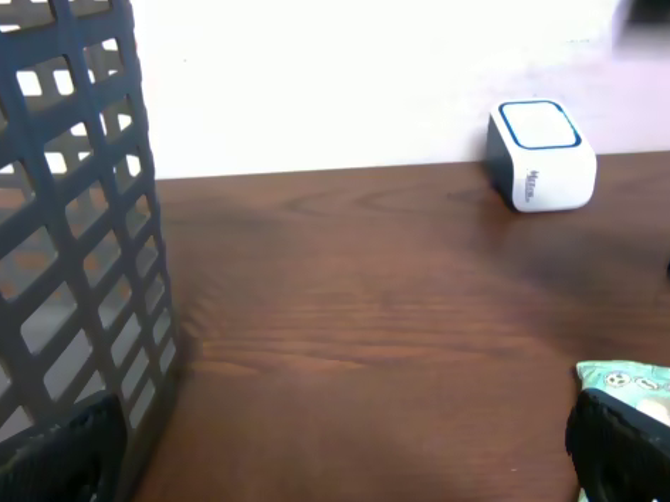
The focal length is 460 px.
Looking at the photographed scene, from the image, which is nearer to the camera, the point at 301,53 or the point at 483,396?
the point at 483,396

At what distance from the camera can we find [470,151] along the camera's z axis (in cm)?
60.9

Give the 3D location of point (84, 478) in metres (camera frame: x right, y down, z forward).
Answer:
(-0.045, 0.041, 0.082)

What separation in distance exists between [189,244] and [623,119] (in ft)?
1.846

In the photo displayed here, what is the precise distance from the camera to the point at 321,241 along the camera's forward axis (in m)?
0.463

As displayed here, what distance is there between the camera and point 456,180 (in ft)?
1.867

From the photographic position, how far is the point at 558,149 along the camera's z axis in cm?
46.7

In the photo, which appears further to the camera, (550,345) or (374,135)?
(374,135)

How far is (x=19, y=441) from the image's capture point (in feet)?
0.227

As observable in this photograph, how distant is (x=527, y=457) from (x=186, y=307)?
275 mm

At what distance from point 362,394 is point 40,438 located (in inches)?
9.74

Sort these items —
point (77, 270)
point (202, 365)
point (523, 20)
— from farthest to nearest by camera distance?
1. point (523, 20)
2. point (202, 365)
3. point (77, 270)

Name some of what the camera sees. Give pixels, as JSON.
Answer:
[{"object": "packet", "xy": [665, 394]}]

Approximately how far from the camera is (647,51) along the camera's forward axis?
0.547 m

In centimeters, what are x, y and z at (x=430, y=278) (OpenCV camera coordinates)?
(8.4, 2.4, 40.2)

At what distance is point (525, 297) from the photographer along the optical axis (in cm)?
37.5

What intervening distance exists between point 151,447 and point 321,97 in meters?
0.436

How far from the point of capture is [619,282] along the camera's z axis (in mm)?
386
